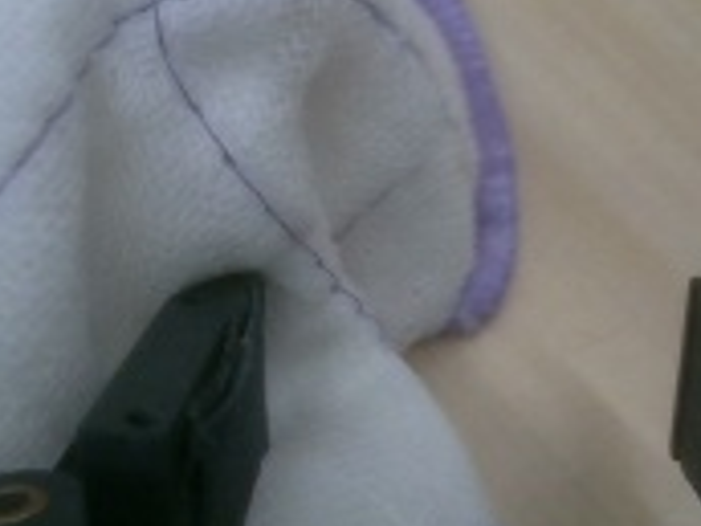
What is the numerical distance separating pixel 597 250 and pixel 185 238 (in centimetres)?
7.1

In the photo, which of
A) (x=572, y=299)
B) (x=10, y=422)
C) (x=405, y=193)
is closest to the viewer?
(x=10, y=422)

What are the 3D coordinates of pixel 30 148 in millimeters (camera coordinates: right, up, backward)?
(-29, 10, -81)

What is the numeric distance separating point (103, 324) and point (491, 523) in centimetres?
4.7

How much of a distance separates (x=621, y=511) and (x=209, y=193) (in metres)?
0.073

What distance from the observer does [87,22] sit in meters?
0.084

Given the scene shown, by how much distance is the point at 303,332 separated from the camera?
3.79 inches

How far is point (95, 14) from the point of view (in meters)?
0.084

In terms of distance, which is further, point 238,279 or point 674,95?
point 674,95

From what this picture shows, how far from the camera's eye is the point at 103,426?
0.221 ft

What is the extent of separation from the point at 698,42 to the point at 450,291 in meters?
0.062

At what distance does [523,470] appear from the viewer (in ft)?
0.406

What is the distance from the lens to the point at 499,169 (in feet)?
0.453

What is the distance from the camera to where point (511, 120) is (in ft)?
0.469

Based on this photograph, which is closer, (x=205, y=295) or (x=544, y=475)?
(x=205, y=295)

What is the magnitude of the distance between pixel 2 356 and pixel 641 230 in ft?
0.313

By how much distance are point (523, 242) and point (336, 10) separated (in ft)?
0.180

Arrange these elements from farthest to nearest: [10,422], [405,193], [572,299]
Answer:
1. [572,299]
2. [405,193]
3. [10,422]

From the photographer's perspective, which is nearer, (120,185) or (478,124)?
(120,185)

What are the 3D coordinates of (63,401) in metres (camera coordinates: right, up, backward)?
(-0.026, -0.013, -0.083)

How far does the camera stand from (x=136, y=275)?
0.290ft

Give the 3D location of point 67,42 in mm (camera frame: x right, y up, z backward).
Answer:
(-26, 20, -83)

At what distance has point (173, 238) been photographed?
8.9 cm
